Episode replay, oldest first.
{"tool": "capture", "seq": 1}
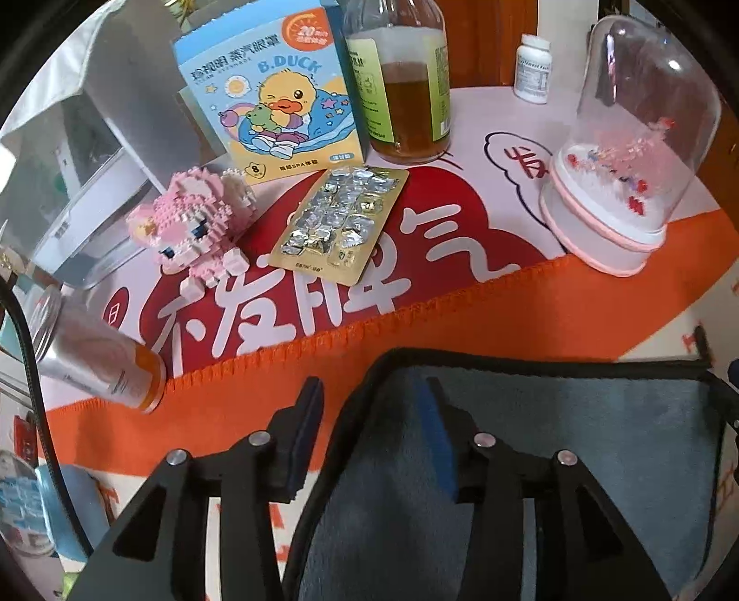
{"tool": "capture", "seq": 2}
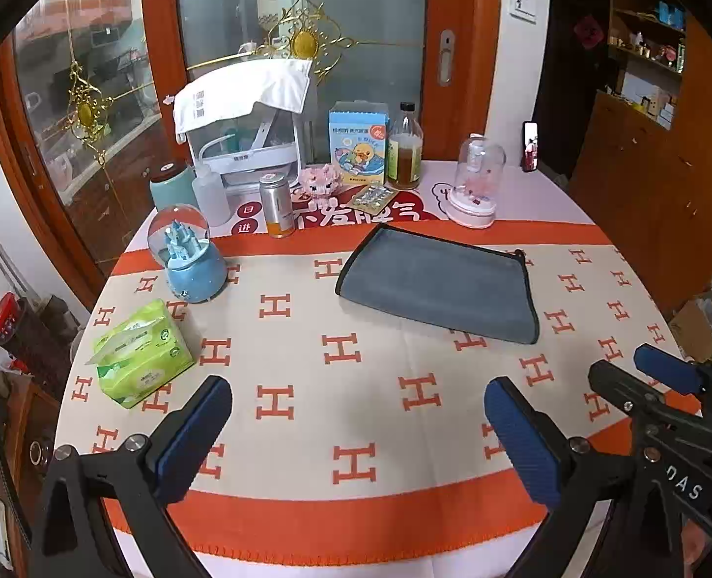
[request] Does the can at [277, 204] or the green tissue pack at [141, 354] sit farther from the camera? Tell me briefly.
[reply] The can.
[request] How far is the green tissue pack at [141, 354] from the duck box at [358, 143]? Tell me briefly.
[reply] ~56.1 centimetres
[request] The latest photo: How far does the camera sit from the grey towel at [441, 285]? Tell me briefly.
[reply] Maybe 44.5 centimetres.
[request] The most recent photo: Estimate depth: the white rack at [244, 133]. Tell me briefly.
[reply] 56.3 centimetres, roughly.
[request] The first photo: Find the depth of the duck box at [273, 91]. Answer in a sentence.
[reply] It's about 16.6 centimetres away.
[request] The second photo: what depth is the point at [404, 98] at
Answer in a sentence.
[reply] The camera is 68.3 centimetres from the point at [404, 98].
